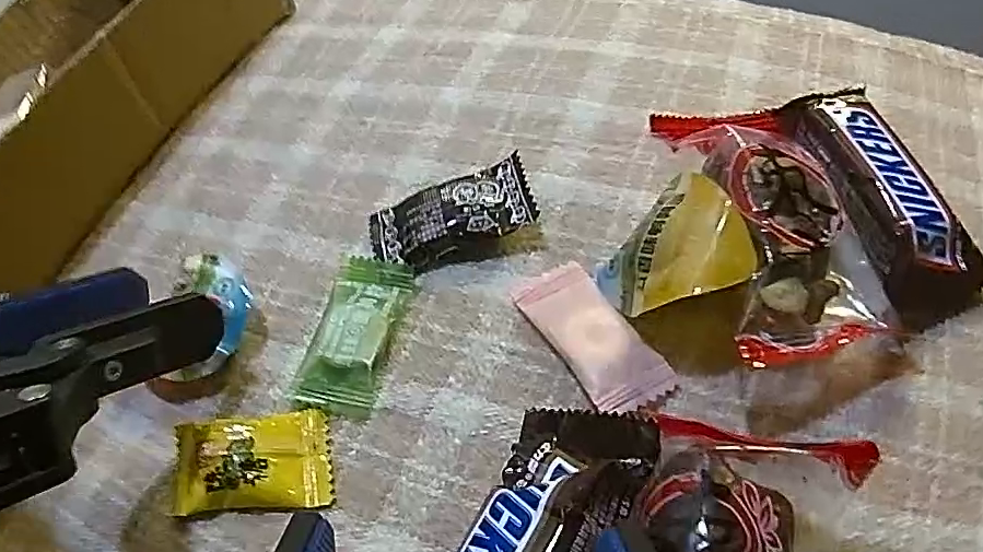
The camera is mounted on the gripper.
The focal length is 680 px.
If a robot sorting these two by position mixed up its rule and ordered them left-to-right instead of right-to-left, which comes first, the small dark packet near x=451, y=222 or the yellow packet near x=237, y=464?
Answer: the yellow packet
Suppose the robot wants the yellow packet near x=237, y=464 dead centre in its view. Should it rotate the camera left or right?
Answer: left
